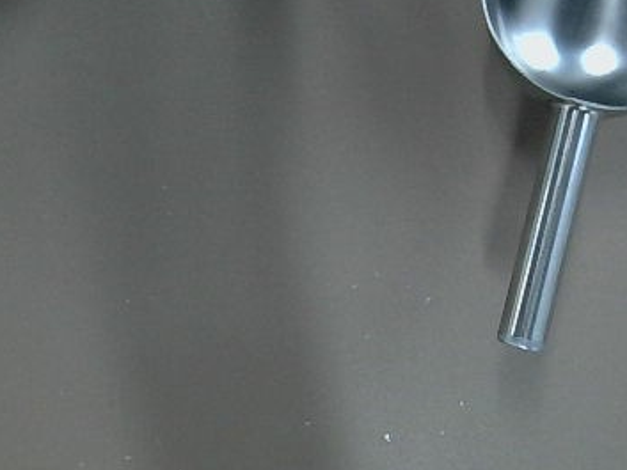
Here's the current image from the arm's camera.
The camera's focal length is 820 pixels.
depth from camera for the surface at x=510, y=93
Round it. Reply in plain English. It's 36 centimeters away.
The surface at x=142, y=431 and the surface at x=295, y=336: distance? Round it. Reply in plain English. About 9 centimeters.
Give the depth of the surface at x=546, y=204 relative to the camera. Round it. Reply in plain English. 31 centimeters.
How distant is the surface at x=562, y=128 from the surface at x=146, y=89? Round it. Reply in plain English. 18 centimeters
